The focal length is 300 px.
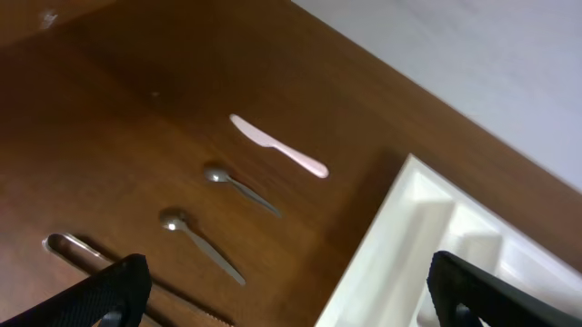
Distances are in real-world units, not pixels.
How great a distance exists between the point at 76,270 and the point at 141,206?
0.091m

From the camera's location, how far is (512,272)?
17.71 inches

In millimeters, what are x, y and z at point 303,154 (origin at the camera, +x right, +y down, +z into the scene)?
(17, -14, 457)

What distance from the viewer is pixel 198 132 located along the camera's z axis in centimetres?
43.4

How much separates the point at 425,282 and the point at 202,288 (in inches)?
10.53

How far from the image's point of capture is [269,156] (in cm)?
44.4

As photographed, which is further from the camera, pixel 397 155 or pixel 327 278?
pixel 397 155

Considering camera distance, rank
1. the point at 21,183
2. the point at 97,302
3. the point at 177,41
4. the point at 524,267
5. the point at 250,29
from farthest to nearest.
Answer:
the point at 250,29 → the point at 177,41 → the point at 524,267 → the point at 21,183 → the point at 97,302

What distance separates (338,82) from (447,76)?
22.1 centimetres

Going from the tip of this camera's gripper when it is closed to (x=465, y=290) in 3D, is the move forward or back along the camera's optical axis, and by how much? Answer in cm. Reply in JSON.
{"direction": "back", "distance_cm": 1.8}

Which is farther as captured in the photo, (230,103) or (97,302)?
(230,103)

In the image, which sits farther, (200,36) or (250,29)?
(250,29)

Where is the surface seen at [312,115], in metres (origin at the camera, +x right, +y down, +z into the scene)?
(0.034, -0.083, 0.504)

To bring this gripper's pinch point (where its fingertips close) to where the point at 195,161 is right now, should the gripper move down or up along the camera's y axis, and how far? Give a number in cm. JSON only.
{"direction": "up", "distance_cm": 3.8}

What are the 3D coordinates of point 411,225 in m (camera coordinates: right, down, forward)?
(0.182, 0.094, 0.450)

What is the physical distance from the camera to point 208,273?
34.7 centimetres

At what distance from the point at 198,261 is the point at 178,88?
26.8 cm

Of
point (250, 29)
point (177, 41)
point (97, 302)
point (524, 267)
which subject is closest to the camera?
point (97, 302)

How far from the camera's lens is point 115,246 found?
33.6 cm

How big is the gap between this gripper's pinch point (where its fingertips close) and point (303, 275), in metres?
0.298

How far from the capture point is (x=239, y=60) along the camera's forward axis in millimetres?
522

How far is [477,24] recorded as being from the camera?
497 millimetres

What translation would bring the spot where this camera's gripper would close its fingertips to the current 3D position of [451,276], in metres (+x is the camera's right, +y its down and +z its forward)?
(0.046, -0.002, -0.012)

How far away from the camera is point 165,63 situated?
0.479m

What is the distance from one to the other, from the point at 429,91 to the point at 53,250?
0.675 meters

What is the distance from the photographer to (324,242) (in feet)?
1.319

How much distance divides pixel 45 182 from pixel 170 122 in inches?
6.47
